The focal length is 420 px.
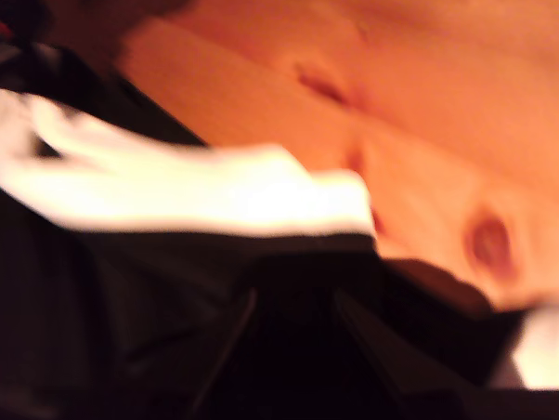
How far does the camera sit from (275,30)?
269mm

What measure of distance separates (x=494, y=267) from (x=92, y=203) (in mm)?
200

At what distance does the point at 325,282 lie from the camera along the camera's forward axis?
7.35 inches

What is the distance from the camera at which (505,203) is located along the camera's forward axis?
17.8 centimetres

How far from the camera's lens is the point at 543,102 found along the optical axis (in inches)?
7.46

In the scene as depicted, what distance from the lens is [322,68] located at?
243mm

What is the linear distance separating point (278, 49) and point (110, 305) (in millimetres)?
177

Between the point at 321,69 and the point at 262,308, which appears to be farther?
the point at 321,69

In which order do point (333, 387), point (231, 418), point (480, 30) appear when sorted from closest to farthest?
point (231, 418) < point (333, 387) < point (480, 30)

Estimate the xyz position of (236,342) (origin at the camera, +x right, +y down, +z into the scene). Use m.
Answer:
(-0.010, 0.031, 0.100)

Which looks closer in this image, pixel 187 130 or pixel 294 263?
pixel 294 263

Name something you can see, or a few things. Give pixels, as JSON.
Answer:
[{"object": "bright white band", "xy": [189, 190]}]

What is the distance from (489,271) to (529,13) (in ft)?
0.447

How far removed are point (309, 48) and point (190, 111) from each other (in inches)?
3.23

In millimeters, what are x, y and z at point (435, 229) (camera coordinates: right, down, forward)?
(68, 8, 184)

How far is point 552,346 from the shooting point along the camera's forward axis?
149 mm

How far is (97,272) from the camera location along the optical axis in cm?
23.1

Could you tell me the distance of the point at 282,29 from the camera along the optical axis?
26.7 centimetres
